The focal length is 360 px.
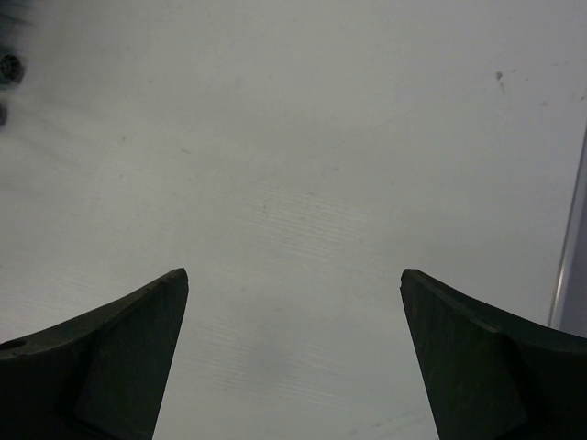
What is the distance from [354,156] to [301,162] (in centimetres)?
5.4

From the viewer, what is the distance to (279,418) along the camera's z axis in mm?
335

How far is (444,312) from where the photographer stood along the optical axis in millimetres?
107

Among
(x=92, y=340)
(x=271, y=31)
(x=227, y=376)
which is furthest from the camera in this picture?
(x=271, y=31)

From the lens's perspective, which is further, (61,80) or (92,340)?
(61,80)

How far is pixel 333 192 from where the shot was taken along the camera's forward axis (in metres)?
0.358

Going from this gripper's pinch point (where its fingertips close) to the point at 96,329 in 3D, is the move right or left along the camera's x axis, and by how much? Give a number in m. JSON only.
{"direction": "left", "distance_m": 0.046}

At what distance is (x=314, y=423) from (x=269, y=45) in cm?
37.6

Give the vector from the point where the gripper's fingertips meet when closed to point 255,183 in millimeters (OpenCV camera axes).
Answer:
(-40, -61, 206)

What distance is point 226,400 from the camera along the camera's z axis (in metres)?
0.334

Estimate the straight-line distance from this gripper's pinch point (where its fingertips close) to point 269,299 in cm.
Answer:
20.4

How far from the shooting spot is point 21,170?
34.5 centimetres

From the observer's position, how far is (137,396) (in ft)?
0.335

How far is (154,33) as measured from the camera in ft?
1.195

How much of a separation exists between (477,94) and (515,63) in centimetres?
5.7

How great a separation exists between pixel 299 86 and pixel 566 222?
30.9 centimetres

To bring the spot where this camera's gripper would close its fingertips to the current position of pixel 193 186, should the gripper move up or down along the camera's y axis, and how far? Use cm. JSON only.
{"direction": "up", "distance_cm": 5.8}

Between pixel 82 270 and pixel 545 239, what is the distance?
1.508 feet

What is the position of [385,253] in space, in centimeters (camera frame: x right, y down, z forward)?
(8.6, 3.1, 35.5)

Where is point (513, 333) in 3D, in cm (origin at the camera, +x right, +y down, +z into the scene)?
(4.8, 2.5, 7.9)

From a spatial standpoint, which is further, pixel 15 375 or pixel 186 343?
pixel 186 343

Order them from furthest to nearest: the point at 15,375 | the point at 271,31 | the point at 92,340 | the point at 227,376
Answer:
the point at 271,31
the point at 227,376
the point at 92,340
the point at 15,375

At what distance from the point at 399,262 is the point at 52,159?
35.3 cm

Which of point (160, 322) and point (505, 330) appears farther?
point (160, 322)

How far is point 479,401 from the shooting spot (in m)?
0.088

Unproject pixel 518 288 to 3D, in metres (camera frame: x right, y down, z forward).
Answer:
(0.222, 0.066, 0.359)

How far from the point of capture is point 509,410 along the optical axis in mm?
75
